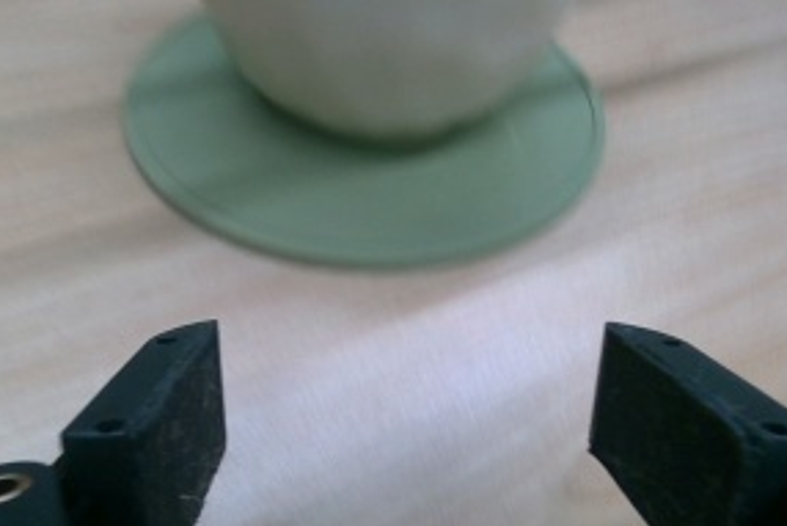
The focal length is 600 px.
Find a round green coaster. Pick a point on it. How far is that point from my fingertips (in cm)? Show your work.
Where the fingertips would meet: at (401, 370), depth ≈ 11.4 cm
Round green coaster: at (315, 196), depth ≈ 17.2 cm
Ahead = object depth - fingertip depth = 17.2 - 11.4 = 5.8 cm
Right of the fingertips ≈ -2.0 cm
Down from the fingertips ≈ -4.6 cm
Straight-line distance = √(ahead² + right² + down²) = √(5.8² + (-2.0)² + (-4.6)²) = 7.7 cm
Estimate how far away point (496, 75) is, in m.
0.156
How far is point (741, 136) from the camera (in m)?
0.203
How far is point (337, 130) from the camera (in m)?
0.178
